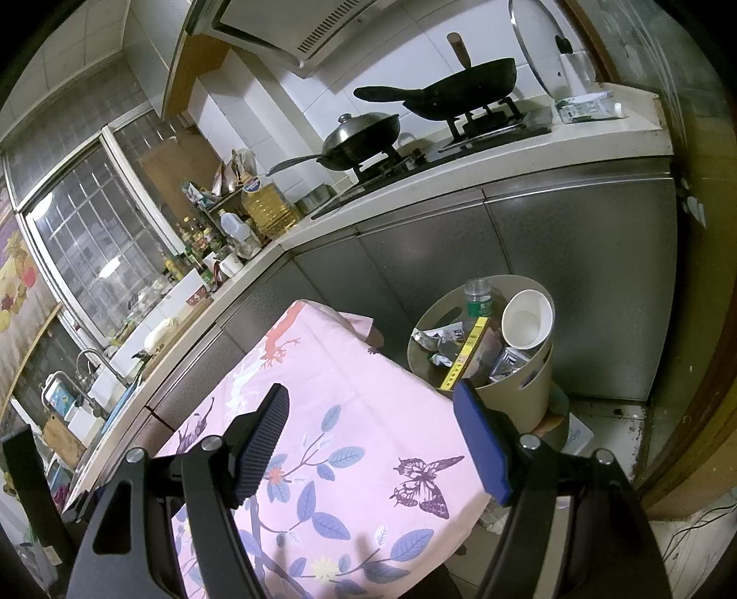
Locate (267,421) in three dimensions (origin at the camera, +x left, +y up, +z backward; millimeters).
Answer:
(40, -41, -98)

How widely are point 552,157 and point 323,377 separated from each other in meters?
0.481

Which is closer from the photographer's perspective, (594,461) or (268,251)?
(594,461)

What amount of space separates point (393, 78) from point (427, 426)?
1.078 metres

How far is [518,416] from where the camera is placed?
1.059 ft

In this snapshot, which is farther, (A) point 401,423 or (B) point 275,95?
(B) point 275,95

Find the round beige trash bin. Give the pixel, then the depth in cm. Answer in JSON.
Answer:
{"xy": [530, 392], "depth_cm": 29.9}

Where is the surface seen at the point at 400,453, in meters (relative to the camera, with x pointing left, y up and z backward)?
(-0.028, -0.137, -0.256)

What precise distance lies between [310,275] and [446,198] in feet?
2.112

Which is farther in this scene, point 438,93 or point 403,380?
point 438,93

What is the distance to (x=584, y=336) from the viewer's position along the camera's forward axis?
1.635ft

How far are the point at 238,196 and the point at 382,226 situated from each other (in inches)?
36.34

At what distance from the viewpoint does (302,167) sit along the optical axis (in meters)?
1.208

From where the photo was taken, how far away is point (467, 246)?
0.546 metres

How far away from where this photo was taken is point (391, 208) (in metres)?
0.578

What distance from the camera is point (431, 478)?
0.221 m

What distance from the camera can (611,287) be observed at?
15.24 inches

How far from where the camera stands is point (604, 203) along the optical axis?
307 mm
